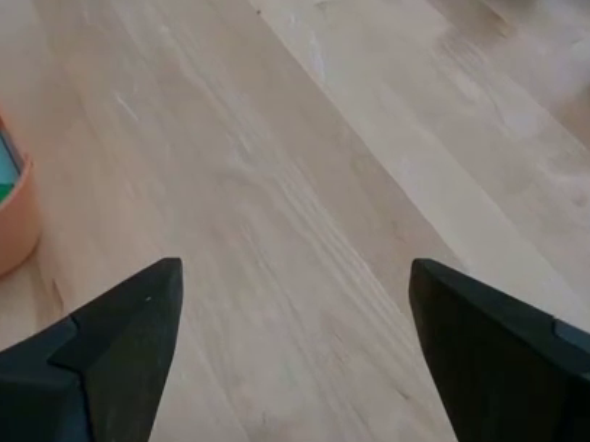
Q1. Please report the distance between the fingertips and the bowl located at column 3, row 244.
A1. 12.5 cm

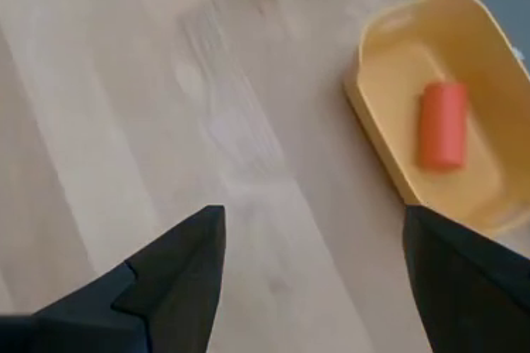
Q2. Please report the distance between the fingertips and the orange block.
A2. 23.6 cm

